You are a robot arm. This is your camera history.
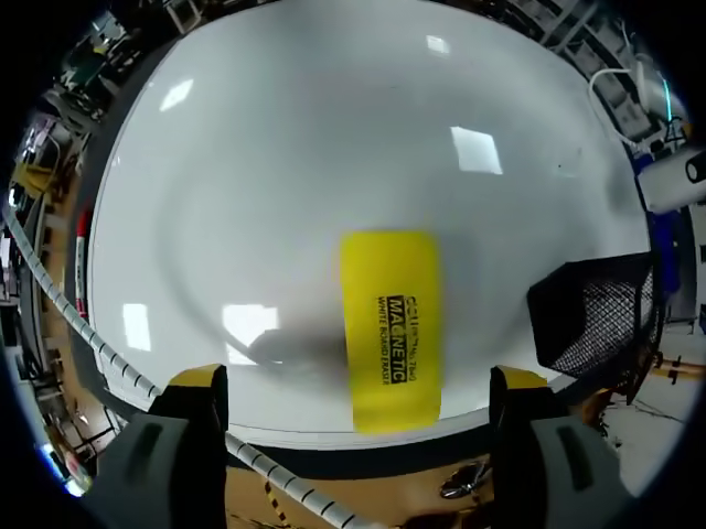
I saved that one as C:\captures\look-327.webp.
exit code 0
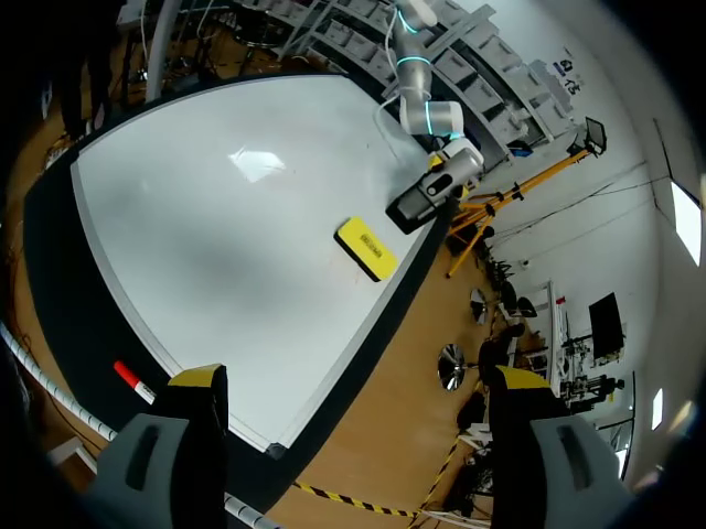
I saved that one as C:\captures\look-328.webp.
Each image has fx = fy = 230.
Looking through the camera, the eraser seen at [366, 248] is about 14.5 in away.
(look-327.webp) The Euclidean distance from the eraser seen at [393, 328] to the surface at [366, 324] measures 0.5 in.
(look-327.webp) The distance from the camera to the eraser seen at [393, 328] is 4.3 in.
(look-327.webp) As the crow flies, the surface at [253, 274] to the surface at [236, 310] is 1.0 in.
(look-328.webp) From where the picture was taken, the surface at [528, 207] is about 78.9 in away.
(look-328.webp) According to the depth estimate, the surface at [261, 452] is 7.8 in from the camera.
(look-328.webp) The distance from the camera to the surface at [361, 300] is 14.2 in.
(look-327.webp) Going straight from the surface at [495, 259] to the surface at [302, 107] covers 7.2 in.
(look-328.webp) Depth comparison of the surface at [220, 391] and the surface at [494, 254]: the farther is the surface at [494, 254].
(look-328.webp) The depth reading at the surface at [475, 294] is 83.9 in.
